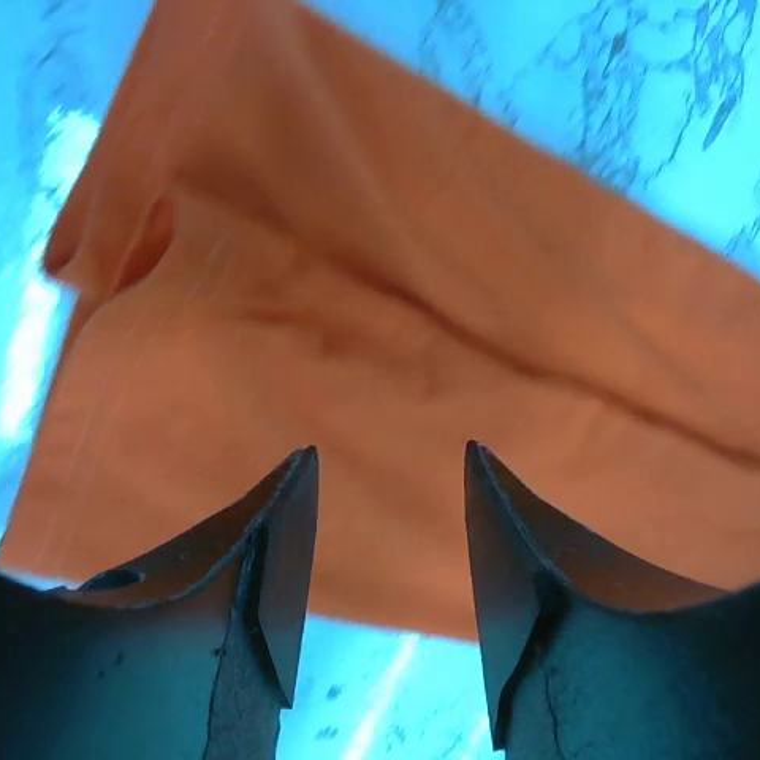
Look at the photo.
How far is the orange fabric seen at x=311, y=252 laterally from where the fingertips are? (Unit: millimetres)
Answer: Left 24 mm.
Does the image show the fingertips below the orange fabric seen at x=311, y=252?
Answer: Yes.
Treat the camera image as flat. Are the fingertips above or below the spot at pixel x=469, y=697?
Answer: Above.
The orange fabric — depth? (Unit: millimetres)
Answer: 190 mm.
